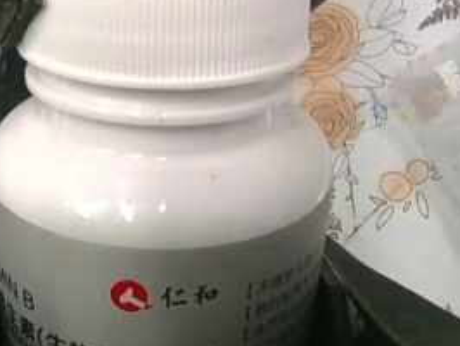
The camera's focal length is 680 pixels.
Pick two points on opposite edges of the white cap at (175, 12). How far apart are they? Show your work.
Actual size ≈ 3.3 cm
Opposite edges: (43, 8), (307, 16)
Size in pixels = √((307 − 43)² + (16 − 8)²) = 264 px
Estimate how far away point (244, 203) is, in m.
0.082
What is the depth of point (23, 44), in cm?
8.6
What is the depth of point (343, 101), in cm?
28.9
